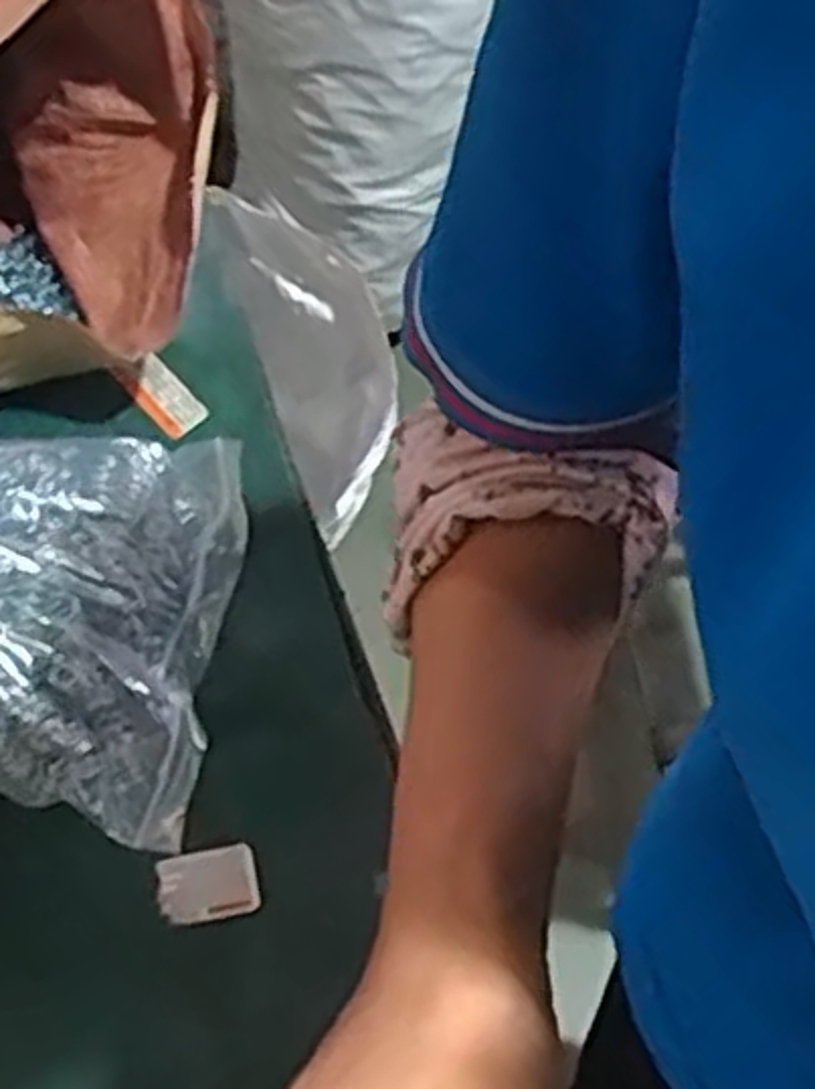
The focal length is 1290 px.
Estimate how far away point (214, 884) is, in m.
0.54
